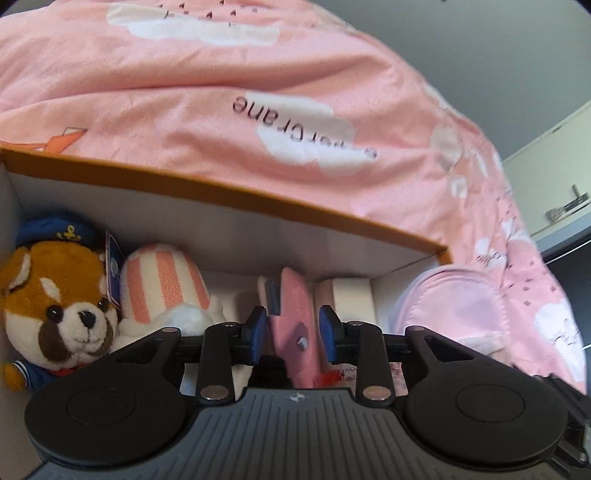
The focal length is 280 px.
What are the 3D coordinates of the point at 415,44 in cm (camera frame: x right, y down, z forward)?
(75.4, -128.3, 127.4)

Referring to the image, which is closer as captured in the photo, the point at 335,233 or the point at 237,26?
the point at 335,233

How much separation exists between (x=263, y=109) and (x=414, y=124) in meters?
0.245

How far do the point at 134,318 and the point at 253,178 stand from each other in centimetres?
16.2

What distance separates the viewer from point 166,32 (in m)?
0.201

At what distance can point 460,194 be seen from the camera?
0.497 m

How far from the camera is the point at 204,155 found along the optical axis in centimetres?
21.8

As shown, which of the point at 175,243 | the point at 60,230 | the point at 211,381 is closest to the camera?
the point at 211,381

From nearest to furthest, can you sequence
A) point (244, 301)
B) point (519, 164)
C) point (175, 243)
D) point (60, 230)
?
point (60, 230), point (175, 243), point (244, 301), point (519, 164)

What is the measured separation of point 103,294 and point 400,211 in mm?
312

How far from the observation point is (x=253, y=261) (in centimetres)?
18.7

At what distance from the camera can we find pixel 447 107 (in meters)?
0.822

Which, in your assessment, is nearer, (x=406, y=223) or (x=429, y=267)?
(x=429, y=267)

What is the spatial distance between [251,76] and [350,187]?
0.160 m

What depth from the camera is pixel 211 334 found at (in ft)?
0.305

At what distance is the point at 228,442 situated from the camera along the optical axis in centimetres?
4.4

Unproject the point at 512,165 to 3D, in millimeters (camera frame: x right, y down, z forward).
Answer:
(1891, -716, 1791)

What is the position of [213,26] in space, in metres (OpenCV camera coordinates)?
(-0.097, -0.258, 0.235)

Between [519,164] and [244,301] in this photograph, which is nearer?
[244,301]

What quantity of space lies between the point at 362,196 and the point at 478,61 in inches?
74.78

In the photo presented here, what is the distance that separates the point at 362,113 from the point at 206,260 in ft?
0.834

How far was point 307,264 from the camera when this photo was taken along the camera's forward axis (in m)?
0.202

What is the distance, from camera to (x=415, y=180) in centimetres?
33.7
